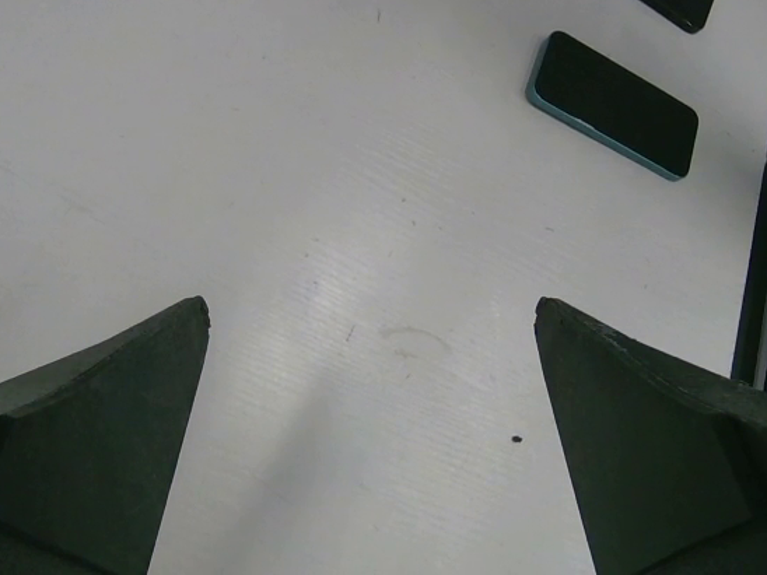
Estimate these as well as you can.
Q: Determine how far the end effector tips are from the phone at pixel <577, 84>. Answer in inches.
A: 13.5in
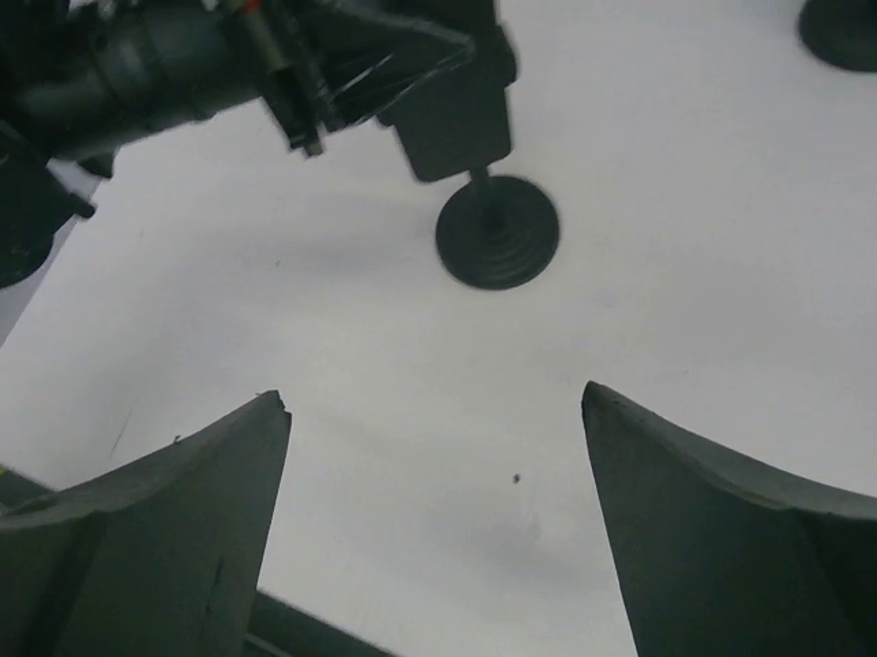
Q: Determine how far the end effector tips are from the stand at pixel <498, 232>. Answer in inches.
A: 13.4in
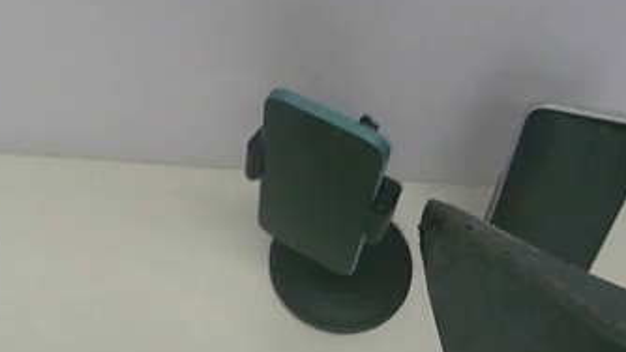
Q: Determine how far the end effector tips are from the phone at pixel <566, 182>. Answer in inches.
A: 14.4in
